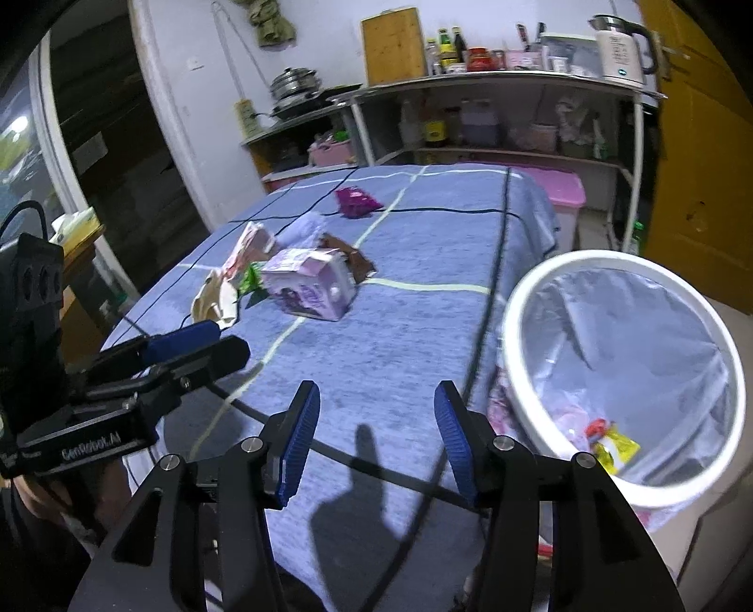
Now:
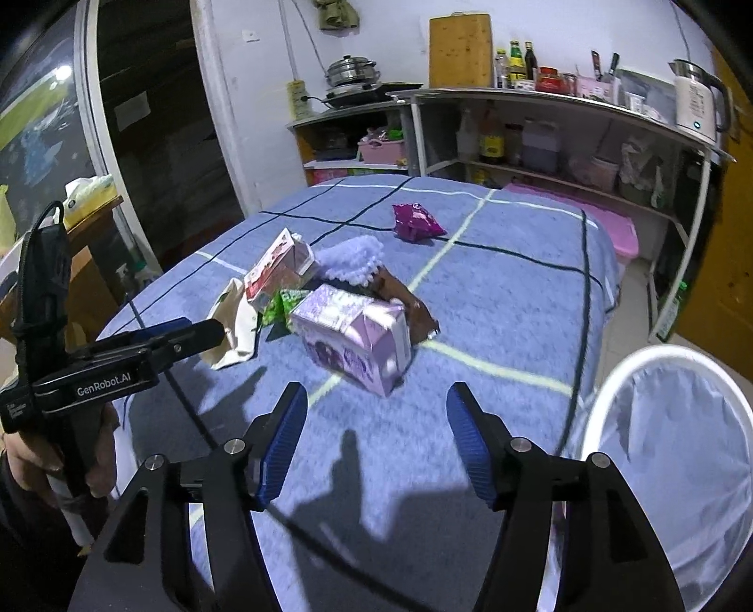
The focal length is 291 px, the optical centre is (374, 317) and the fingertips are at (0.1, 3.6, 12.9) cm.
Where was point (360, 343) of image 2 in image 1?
[309, 275]
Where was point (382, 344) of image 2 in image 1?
[326, 275]
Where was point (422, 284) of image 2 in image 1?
[362, 243]
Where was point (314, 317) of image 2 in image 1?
[276, 268]
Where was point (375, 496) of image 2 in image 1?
[335, 387]
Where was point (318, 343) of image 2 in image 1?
[282, 290]
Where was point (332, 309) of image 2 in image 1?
[288, 260]
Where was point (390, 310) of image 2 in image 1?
[330, 252]
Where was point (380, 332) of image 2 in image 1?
[322, 265]
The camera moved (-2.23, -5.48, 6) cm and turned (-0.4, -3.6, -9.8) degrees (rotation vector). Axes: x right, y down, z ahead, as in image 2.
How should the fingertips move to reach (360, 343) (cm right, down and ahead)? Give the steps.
In image 1: (309, 275)
Lens distortion: small
Corrected for the turn = (309, 275) rotated by (0.4, 3.6, 9.8) degrees = (336, 265)
Disparity in y = 265 − 343 = -78 px
Pixels from centre = 265 − 317 = -52 px
Depth = (focal length × move down − pixels from centre × move ahead) ÷ disparity = (291 × (-5.48) − (-52) × 6) ÷ (-78) = (-1594.68 − (-312)) ÷ (-78) = -1282.68 ÷ (-78) = 16.4 cm
Right of the camera = (x − centre x) × depth ÷ focal length = (360 − 374) × 16.4 ÷ 291 = -0.8 cm
Down from the camera = (y − centre y) × depth ÷ focal length = (343 − 317) × 16.4 ÷ 291 = 1.5 cm
Offset = (right, down, depth) − fingertips = (-0.8, 1.5, 16.4) − (0.1, 3.6, 12.9) = (-0.9, -2.1, 3.5) cm
If I closed now, would that point be between the fingertips? no
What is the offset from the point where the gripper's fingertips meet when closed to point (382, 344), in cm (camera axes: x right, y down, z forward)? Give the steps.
In image 1: (326, 275)
Lens distortion: small
Corrected for the turn = (326, 275) rotated by (0.4, 3.6, 9.8) degrees = (352, 267)
Disparity in y = 267 − 344 = -77 px
Pixels from centre = 267 − 317 = -50 px
Depth = (focal length × move down − pixels from centre × move ahead) ÷ disparity = (291 × (-5.48) − (-50) × 6) ÷ (-77) = (-1594.68 − (-300)) ÷ (-77) = -1294.68 ÷ (-77) = 16.8 cm
Right of the camera = (x − centre x) × depth ÷ focal length = (382 − 374) × 16.8 ÷ 291 = 0.5 cm
Down from the camera = (y − centre y) × depth ÷ focal length = (344 − 317) × 16.8 ÷ 291 = 1.6 cm
Offset = (right, down, depth) − fingertips = (0.5, 1.6, 16.8) − (0.1, 3.6, 12.9) = (0.4, -2.0, 3.9) cm
If I closed now, would that point be between the fingertips? no
